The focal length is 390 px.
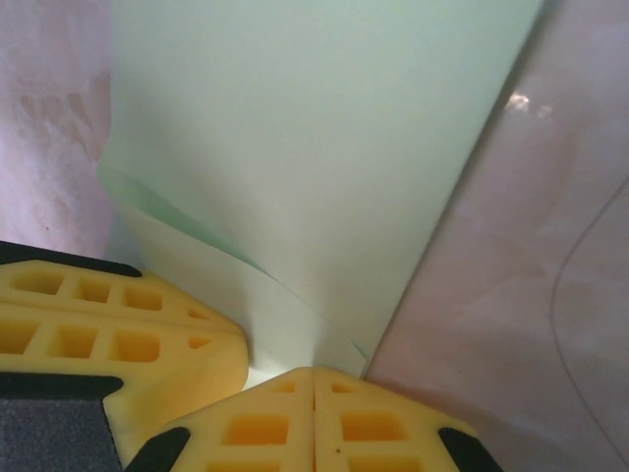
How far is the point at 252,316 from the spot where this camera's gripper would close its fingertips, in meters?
0.024

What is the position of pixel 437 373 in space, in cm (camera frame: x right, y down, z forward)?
(2.3, 2.5, 7.3)

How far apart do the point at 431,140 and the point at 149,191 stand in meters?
0.082

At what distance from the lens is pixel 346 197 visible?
7.2 centimetres

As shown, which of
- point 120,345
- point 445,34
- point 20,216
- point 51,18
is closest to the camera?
point 445,34

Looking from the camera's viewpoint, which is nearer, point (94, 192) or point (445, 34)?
point (445, 34)

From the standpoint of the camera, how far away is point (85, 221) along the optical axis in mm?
140

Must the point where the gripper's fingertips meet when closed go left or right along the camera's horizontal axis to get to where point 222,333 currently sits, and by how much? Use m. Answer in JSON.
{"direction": "left", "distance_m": 0.024}

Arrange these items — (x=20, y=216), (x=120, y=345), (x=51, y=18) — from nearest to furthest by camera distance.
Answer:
1. (x=120, y=345)
2. (x=51, y=18)
3. (x=20, y=216)

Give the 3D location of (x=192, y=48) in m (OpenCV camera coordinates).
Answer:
(-0.027, -0.042, 0.083)

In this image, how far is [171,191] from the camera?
0.339ft

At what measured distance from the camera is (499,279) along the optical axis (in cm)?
6.1

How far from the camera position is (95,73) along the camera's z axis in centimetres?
10.7

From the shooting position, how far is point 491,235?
2.34 inches

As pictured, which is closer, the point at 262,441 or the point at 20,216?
the point at 262,441

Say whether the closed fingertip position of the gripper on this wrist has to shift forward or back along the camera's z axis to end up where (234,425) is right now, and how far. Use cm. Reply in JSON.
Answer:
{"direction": "back", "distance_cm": 2.5}

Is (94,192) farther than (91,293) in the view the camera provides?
Yes

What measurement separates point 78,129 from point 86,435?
9.5 cm

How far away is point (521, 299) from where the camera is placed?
60 mm

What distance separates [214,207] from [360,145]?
44mm

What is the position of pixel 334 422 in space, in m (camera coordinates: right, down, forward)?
(0.003, 0.031, 0.065)

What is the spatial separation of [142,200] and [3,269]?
1.47 inches

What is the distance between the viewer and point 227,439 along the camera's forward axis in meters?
0.065

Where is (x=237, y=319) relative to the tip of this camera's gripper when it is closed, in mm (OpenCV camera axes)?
(-21, -14, 11)

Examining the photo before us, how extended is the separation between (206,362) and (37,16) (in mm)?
115

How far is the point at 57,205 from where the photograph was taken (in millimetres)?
150
